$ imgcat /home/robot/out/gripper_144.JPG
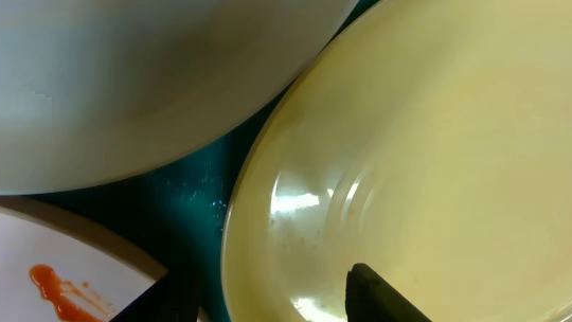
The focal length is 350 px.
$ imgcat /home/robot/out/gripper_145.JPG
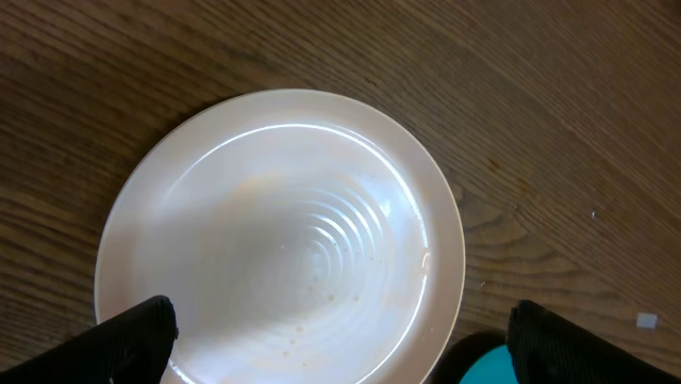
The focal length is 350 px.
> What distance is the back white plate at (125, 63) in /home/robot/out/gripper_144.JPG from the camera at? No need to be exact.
around 9 cm
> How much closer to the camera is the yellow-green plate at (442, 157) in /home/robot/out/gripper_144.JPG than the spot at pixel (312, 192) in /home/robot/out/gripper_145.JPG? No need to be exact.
8 cm
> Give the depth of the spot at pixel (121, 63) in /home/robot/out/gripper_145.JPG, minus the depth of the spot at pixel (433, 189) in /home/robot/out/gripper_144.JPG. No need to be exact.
5 cm
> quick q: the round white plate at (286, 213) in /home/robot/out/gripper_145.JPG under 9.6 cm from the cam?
no
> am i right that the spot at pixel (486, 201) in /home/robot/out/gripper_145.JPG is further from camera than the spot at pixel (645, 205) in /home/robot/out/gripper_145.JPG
no
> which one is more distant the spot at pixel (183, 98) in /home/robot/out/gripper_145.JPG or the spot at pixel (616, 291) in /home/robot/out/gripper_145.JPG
the spot at pixel (616, 291) in /home/robot/out/gripper_145.JPG
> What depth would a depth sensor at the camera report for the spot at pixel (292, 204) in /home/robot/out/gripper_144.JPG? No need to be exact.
around 12 cm
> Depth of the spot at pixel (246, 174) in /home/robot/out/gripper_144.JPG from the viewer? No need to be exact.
around 11 cm
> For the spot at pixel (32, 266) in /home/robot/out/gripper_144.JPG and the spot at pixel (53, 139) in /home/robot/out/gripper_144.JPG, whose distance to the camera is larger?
the spot at pixel (32, 266) in /home/robot/out/gripper_144.JPG
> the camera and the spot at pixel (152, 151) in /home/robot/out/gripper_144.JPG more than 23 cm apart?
no
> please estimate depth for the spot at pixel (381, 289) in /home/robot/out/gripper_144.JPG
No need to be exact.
around 8 cm
